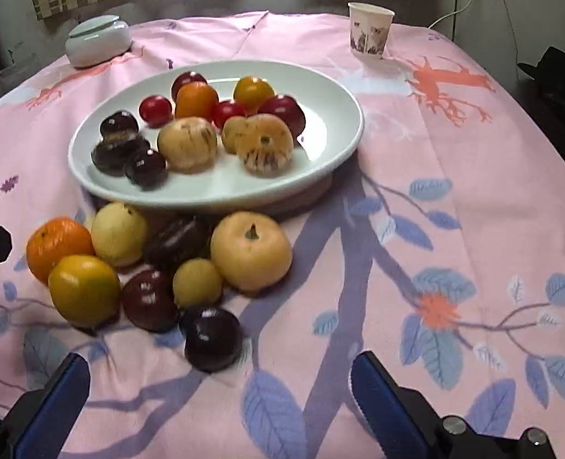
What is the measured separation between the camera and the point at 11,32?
103.1cm

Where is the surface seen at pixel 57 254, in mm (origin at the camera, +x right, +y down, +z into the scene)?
(-129, 12, 162)

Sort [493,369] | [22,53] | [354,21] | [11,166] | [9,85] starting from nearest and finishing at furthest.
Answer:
[493,369] < [11,166] < [354,21] < [9,85] < [22,53]

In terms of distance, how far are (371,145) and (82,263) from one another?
250 mm

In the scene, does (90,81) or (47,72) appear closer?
(90,81)

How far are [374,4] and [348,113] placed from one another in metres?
1.032

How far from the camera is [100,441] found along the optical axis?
117mm

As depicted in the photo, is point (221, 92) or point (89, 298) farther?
point (221, 92)

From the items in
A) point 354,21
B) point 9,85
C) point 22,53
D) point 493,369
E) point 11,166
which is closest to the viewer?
point 493,369

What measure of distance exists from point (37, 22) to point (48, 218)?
154.8 centimetres

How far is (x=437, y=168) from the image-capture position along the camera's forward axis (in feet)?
0.878

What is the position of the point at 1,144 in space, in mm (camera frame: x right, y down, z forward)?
(-374, -131, 331)

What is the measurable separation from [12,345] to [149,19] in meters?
1.353

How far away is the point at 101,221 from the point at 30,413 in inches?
5.52

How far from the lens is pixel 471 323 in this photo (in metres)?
0.167

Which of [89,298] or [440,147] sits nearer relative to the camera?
[89,298]

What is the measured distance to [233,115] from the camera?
275 mm

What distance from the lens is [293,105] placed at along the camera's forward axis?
10.16 inches

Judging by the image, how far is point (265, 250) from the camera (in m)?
0.174

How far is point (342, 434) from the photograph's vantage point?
13.1 cm

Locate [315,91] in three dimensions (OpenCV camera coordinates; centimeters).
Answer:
(3.8, -14.0, 32.2)

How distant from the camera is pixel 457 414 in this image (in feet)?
0.432

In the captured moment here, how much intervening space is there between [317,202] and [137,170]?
0.434 ft
